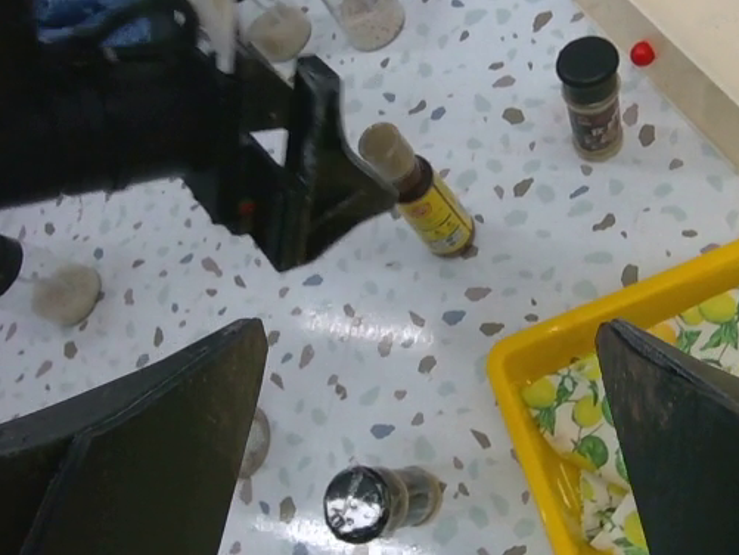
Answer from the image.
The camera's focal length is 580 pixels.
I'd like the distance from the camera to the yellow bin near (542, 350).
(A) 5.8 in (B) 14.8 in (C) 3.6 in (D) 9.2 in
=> (B) 14.8 in
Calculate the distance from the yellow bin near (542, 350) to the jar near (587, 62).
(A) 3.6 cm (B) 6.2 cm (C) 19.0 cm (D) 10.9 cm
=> (C) 19.0 cm
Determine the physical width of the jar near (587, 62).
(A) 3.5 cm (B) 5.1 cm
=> (A) 3.5 cm
